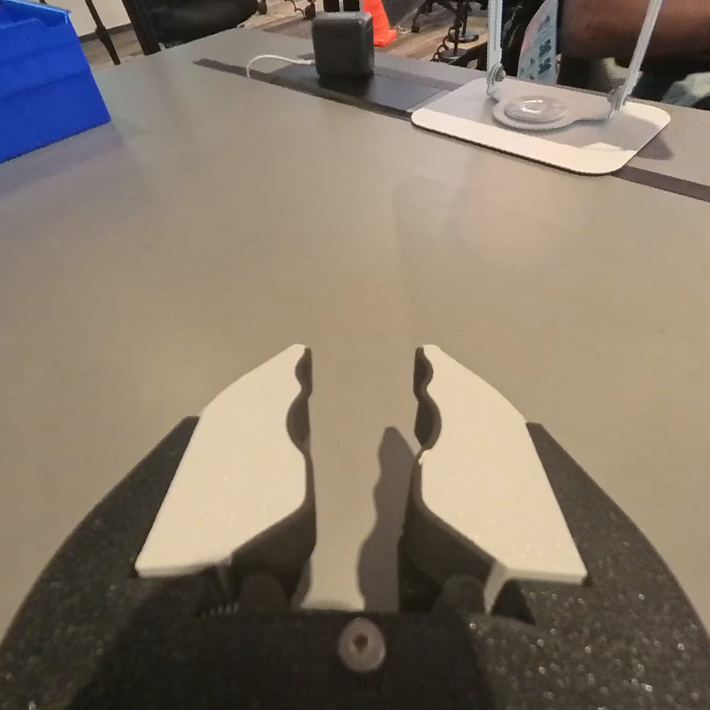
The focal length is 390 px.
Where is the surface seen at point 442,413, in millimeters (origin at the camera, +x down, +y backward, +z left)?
(15, -94, -22)

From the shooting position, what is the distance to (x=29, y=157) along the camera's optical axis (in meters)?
0.466

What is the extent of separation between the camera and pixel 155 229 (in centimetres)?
34.5

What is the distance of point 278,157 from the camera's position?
41.8 cm

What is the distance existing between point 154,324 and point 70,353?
0.176 feet

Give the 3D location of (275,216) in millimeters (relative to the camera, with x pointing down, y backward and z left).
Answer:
(-119, -345, 68)

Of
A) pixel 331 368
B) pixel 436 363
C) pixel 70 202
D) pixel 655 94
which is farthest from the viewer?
pixel 655 94

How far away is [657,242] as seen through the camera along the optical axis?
0.913ft

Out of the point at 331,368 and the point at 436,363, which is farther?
the point at 331,368

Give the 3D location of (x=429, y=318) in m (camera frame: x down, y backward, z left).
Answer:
(-0.023, -0.249, -0.048)

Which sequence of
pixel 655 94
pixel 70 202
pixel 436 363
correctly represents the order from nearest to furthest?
pixel 436 363, pixel 70 202, pixel 655 94

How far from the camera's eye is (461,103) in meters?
0.458

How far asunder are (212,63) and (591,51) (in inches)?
23.72

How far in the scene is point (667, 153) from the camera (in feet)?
1.169

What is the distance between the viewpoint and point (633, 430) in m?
0.188

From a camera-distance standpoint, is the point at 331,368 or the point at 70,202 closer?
the point at 331,368

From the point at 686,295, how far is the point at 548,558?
0.871 ft

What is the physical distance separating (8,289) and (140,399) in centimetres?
17.9

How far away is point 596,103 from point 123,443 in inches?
21.37

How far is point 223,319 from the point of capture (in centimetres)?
26.6

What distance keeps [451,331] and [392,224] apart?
0.124 meters

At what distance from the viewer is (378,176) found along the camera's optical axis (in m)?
0.374
